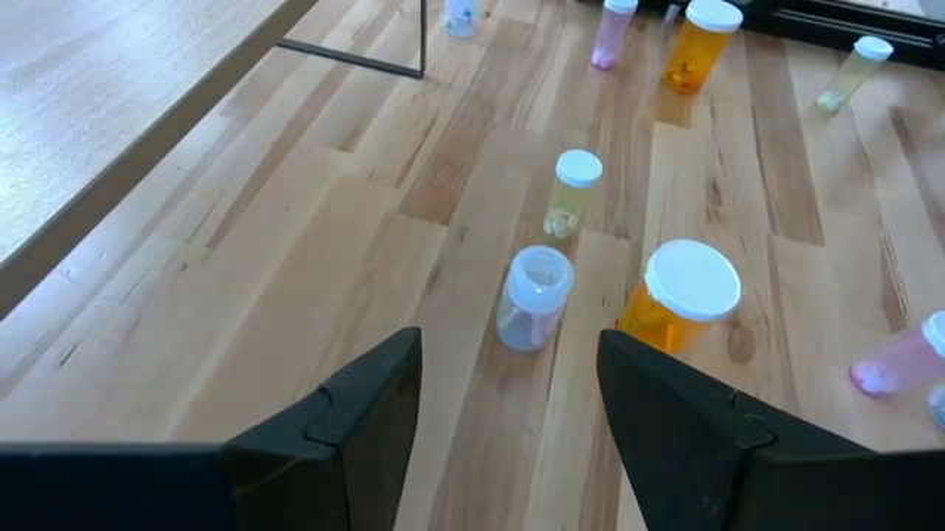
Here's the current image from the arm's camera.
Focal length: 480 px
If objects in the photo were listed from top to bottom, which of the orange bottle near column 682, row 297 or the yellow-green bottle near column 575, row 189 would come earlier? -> The yellow-green bottle.
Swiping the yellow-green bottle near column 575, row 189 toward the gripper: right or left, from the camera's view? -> Left.
